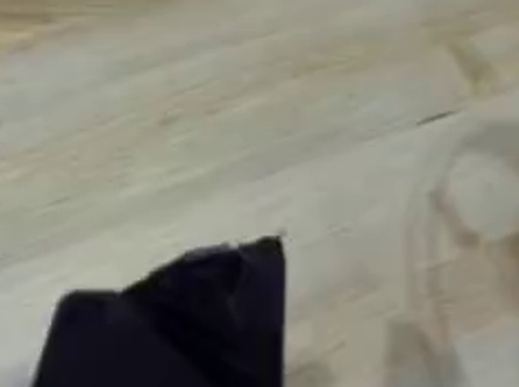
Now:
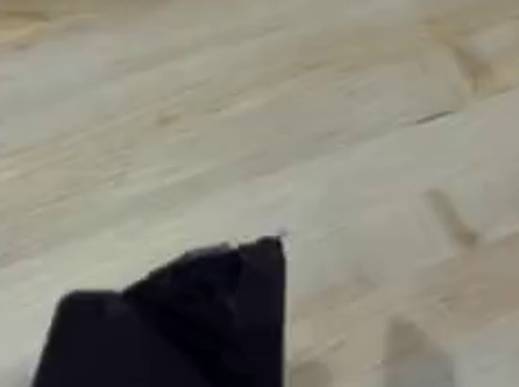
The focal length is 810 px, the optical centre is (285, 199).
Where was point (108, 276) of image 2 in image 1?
[108, 277]
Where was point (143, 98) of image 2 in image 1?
[144, 100]
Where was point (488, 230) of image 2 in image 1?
[489, 231]
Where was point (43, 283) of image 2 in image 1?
[44, 284]
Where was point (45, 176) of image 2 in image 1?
[46, 178]
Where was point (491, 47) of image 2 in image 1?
[491, 48]
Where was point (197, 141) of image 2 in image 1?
[197, 142]
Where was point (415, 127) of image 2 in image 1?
[415, 128]
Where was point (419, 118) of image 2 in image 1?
[420, 120]
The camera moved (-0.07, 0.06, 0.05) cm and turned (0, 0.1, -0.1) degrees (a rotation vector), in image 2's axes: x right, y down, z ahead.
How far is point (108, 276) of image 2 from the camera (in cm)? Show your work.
Match in image 1: (108, 277)
Lens distortion: small
Without the rotation = (108, 277) rotated by (0, -0.1, 0.1) degrees = (106, 277)
Parallax in x = 106 - 108 = -2 px, too small to triangulate
Estimated depth ≈ 47.9 cm
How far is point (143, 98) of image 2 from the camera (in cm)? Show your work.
Match in image 1: (144, 100)
Lens distortion: small
Without the rotation = (144, 100) rotated by (0, -0.1, 0.1) degrees = (143, 100)
Parallax in y = 100 - 98 = 2 px, too small to triangulate
Estimated depth ≈ 51.4 cm
